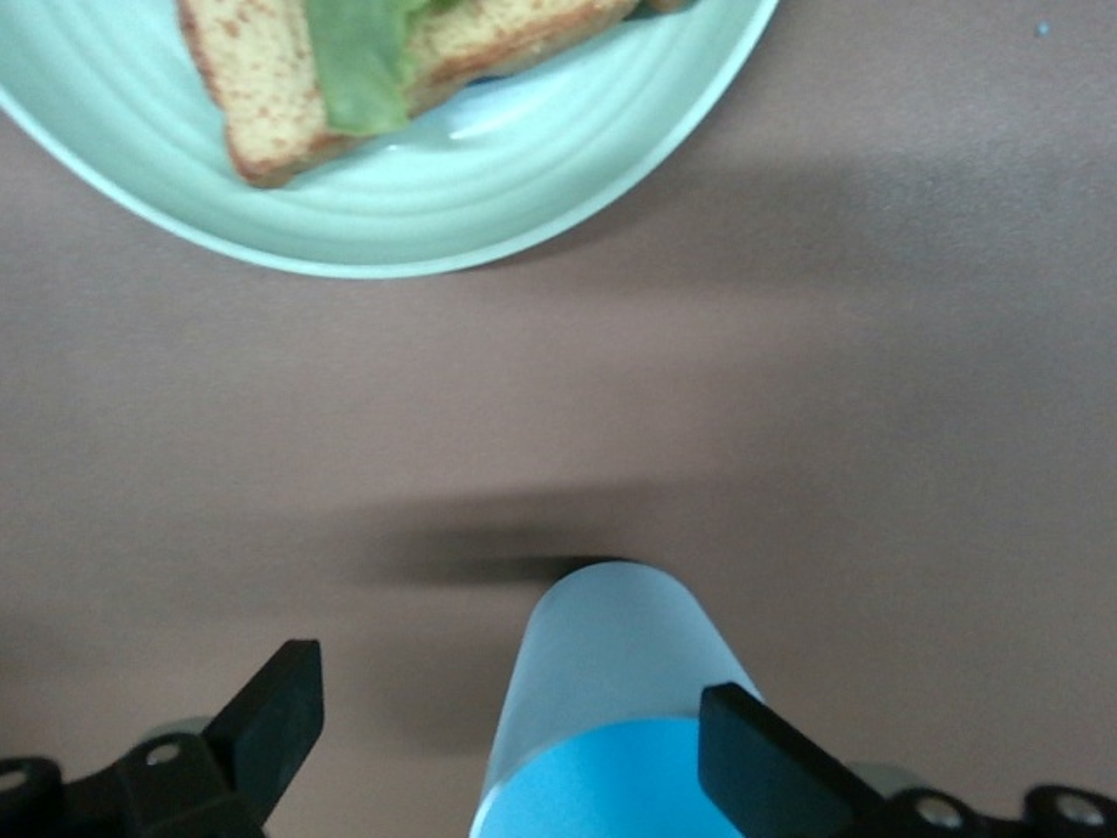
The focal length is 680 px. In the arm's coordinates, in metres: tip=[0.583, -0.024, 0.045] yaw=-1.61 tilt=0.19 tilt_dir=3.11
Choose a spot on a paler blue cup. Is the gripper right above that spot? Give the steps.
Paler blue cup: at (596, 746)
Going straight down, the gripper lands at: (521, 682)
Offset right in the image ≈ 0.017 m
Offset up in the image ≈ 0.012 m, after correcting for the viewing angle (in raw pixels, the point is below the landing spot)
Image right, in the arm's axes = (cos(yaw), sin(yaw)) = (cos(-1.61), sin(-1.61)) = (-0.039, -0.999)
Image up, in the arm's axes = (-sin(yaw), cos(yaw)) = (0.999, -0.039)
Move = offset right * image right + offset up * image up = 0.017 * (-0.039, -0.999) + 0.012 * (0.999, -0.039) = (0.011, -0.017) m
New position = tip + move = (0.583, -0.024) + (0.011, -0.017) = (0.594, -0.041) m
Distance to move = sqrt(0.011^2 + (-0.017)^2) = 0.02025 m
Lined up (within 0.02 m)? 0.02025 >= 0.02, so no
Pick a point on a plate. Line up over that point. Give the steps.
Plate: at (494, 173)
Going straight down, the gripper lands at: (521, 682)
Offset right in the image ≈ -0.006 m
Offset up in the image ≈ 0.120 m
Image right, in the arm's axes = (cos(yaw), sin(yaw)) = (cos(-1.61), sin(-1.61)) = (-0.039, -0.999)
Image up, in the arm's axes = (-sin(yaw), cos(yaw)) = (0.999, -0.039)
Move = offset right * image right + offset up * image up = -0.006 * (-0.039, -0.999) + 0.120 * (0.999, -0.039) = (0.120, 0.001) m
New position = tip + move = (0.583, -0.024) + (0.120, 0.001) = (0.703, -0.023) m
Distance to move = sqrt(0.120^2 + 0.001^2) = 0.120 m
Already lined up (within 0.02 m)? 0.120 >= 0.02, so no
